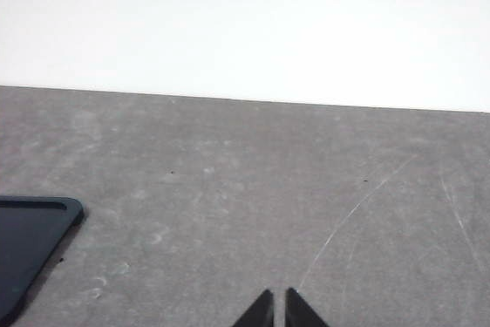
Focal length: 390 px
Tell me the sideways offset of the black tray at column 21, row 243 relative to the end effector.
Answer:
Left 20.9cm
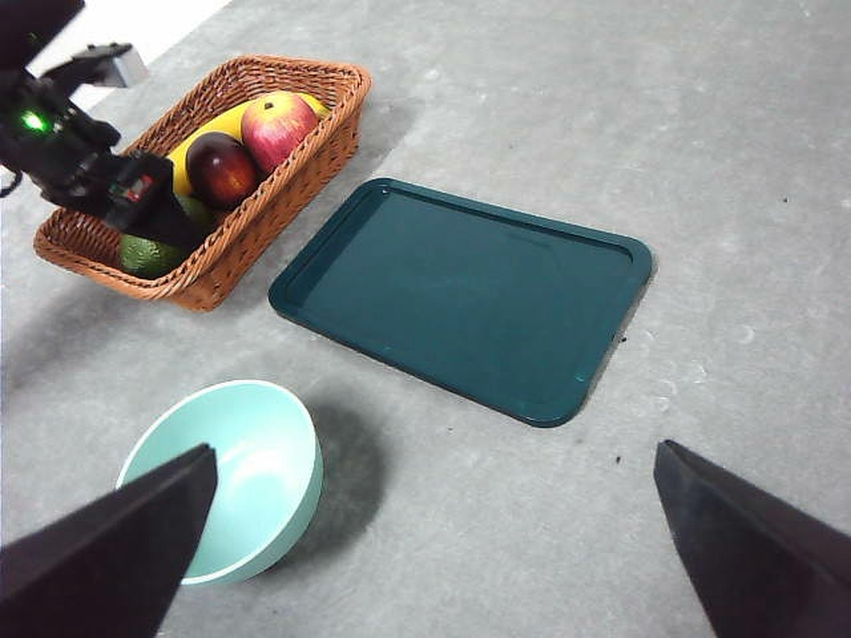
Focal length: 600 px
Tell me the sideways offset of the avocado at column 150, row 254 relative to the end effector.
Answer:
Left 22.8cm
